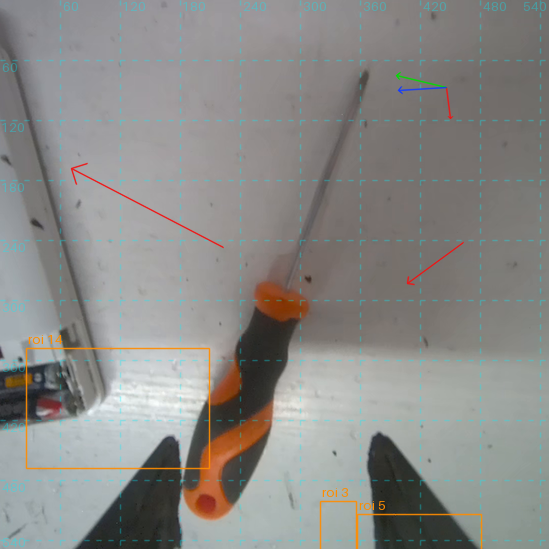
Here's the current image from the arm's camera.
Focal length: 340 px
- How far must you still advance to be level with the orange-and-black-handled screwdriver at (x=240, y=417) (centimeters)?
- 1.5cm
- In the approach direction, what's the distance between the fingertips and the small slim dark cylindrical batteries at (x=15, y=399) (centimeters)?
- 2.8cm
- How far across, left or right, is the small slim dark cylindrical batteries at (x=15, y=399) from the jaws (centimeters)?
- left: 9.4cm
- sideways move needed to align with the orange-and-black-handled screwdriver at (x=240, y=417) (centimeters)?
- left: 1.1cm
